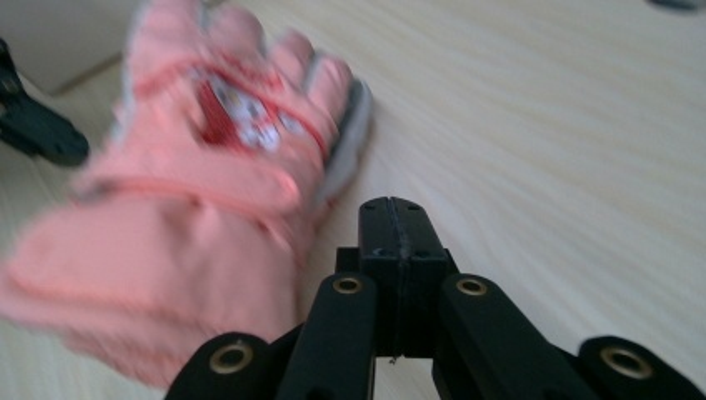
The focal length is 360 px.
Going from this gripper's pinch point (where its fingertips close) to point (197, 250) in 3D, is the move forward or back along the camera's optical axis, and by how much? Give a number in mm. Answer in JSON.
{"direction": "forward", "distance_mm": 27}

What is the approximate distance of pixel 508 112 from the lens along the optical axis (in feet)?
0.766

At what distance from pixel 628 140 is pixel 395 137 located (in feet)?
0.448

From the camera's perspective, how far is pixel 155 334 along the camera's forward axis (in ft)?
0.388

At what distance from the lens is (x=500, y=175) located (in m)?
0.211

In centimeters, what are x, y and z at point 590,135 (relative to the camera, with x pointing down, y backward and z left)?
(-3.8, -21.6, -14.3)

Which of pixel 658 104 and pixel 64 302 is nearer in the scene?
pixel 64 302

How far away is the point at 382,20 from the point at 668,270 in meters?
0.253

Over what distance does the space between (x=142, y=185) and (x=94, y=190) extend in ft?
0.084

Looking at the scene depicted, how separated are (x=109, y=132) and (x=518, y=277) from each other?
0.297m

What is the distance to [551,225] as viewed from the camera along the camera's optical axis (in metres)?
0.193

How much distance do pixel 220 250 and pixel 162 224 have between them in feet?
0.078

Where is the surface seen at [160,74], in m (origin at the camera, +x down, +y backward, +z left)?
(-0.061, -0.175, 0.093)

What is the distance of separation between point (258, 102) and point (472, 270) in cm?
14.1

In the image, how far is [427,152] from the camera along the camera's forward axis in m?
0.226

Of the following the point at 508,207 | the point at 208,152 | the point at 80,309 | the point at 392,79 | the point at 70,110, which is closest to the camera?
the point at 80,309

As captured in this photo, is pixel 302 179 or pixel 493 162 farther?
pixel 493 162

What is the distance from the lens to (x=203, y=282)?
0.131 meters

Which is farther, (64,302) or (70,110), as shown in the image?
(70,110)

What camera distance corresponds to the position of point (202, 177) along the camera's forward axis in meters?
0.158

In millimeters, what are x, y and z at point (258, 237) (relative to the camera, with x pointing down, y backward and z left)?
(17, -160, 41)

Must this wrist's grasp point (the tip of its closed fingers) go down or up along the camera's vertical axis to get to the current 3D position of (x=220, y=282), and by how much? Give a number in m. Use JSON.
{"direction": "down", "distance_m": 0.025}

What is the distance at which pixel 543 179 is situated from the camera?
0.207 m

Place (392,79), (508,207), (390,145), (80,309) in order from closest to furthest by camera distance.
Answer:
(80,309) → (508,207) → (390,145) → (392,79)

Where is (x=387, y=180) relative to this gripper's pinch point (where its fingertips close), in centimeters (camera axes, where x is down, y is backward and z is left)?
(-1.8, -10.8, -1.2)

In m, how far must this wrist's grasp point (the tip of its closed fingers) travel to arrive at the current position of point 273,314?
0.067

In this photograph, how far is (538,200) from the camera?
0.659ft
